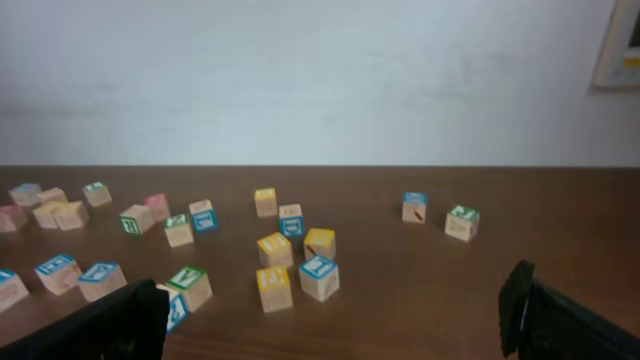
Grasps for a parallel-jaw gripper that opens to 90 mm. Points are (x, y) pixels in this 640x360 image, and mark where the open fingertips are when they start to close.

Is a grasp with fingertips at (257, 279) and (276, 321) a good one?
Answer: Yes

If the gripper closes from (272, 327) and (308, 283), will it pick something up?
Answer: No

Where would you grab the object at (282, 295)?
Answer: [[252, 315], [292, 276]]

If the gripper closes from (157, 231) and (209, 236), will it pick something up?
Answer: Yes

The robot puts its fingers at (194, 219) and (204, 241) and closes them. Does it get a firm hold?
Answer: No

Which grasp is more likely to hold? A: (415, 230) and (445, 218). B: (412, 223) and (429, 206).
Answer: B

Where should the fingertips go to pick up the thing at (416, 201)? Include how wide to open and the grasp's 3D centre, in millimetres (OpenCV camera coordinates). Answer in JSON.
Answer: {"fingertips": [[395, 211], [433, 214]], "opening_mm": 52, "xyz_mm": [137, 48, 459]}

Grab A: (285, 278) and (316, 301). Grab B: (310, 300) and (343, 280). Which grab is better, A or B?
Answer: B

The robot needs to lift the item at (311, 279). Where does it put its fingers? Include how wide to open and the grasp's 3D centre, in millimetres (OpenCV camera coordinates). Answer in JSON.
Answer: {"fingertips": [[298, 277], [329, 301]], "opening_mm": 49, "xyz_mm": [-4, 115, 341]}

